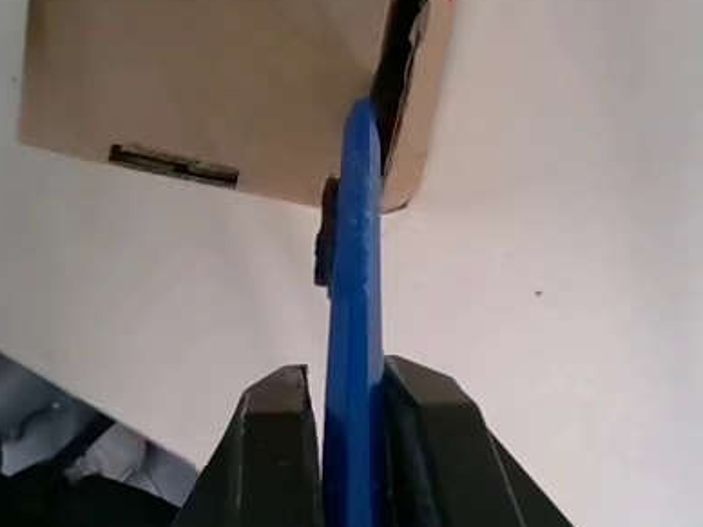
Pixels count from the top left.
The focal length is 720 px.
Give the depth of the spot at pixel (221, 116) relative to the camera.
approx. 15.1 cm
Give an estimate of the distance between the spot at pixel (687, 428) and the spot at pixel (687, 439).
approx. 0.3 cm
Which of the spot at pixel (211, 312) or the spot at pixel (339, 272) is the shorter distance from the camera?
the spot at pixel (339, 272)
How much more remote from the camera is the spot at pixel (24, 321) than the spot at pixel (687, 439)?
approx. 6.8 cm
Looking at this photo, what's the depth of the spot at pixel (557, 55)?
approx. 19.9 cm
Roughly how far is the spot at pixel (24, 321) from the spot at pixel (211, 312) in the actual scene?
approx. 8.6 cm
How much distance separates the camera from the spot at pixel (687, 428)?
approx. 20.4 cm
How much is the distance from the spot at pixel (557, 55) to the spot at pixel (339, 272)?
approx. 12.9 cm
